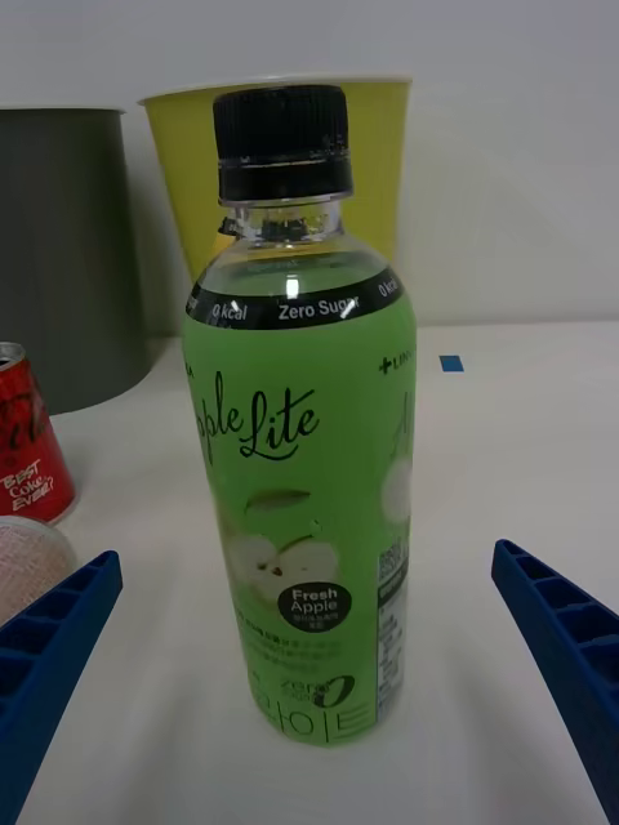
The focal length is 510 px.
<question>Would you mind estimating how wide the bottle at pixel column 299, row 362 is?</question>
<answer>~56 millimetres</answer>
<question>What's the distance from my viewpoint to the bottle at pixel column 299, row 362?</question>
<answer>~110 millimetres</answer>
